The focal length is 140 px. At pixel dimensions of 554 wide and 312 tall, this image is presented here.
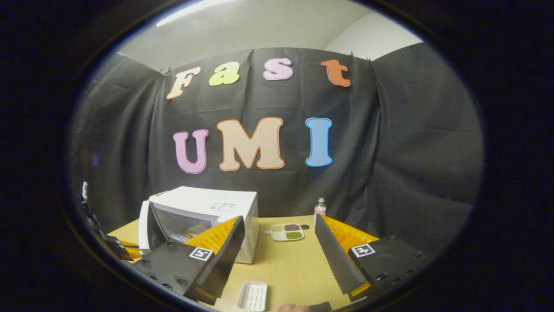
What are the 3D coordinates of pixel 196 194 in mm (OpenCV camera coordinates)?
(-349, 170, 493)

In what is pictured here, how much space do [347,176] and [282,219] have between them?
1.583ft

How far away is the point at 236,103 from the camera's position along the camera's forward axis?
0.687 m

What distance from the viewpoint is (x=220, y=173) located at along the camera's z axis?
72.1cm

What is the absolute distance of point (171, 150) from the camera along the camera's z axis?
2.297 feet

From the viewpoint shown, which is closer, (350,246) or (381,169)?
(350,246)

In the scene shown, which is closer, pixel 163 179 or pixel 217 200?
pixel 217 200

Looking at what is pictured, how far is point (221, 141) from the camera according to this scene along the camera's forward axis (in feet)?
2.317

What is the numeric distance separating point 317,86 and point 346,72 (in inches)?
11.29

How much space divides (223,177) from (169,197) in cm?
34.8

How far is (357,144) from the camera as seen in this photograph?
28.01 inches

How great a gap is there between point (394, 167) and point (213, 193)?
946 mm

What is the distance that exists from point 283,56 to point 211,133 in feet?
2.396

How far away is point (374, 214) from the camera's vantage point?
27.19 inches

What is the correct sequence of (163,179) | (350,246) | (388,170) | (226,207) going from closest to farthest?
(350,246), (226,207), (388,170), (163,179)

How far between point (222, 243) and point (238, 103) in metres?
0.759

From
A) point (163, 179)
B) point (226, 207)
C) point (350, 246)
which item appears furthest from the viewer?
point (163, 179)

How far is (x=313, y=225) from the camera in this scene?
0.649 metres

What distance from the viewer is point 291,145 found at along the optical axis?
0.719 metres

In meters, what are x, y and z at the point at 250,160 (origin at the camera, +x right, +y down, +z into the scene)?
(-0.148, 0.009, 0.717)

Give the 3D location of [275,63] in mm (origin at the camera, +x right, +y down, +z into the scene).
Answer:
(-21, -688, 669)

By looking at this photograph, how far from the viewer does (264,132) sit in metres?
0.705
